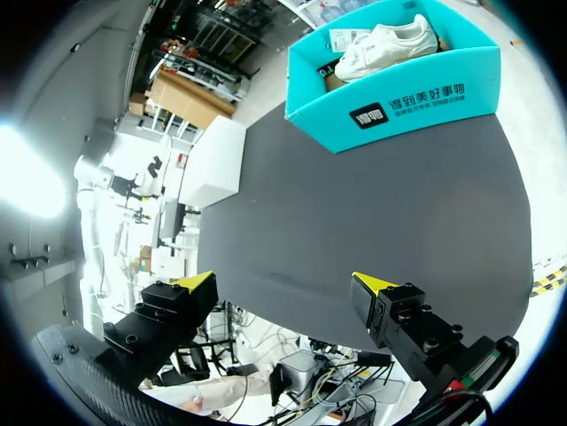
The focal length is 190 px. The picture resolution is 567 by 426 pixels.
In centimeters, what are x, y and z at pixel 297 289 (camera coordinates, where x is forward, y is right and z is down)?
(40.3, 2.8, 18.4)

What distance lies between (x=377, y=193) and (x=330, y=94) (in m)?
0.192

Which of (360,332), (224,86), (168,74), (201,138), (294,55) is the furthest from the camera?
(224,86)

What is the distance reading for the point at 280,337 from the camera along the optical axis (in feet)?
4.372

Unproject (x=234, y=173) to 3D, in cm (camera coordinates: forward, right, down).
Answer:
(68.1, -19.0, -13.5)

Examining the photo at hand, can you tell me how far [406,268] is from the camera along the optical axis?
9.86 inches

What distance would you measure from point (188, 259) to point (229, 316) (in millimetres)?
2044

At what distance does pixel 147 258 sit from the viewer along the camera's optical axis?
3285 mm

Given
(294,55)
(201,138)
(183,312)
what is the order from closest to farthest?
(183,312) → (294,55) → (201,138)

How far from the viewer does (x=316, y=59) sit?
1.295 ft

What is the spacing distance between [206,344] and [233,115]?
3572 millimetres

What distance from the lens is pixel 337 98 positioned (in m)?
0.239

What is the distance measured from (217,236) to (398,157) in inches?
27.59

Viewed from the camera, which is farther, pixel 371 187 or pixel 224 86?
pixel 224 86

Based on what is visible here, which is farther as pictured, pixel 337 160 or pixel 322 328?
pixel 337 160

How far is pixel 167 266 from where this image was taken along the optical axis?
3.155 m

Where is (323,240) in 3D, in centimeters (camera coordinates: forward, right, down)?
(38.2, 8.1, 6.5)

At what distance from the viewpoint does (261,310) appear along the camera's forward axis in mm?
475

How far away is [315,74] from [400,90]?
0.320 metres

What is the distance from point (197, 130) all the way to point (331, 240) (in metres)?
5.442

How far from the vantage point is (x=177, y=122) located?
400.7 centimetres

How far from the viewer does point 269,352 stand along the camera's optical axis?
1.377 meters

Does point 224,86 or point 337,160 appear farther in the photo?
point 224,86
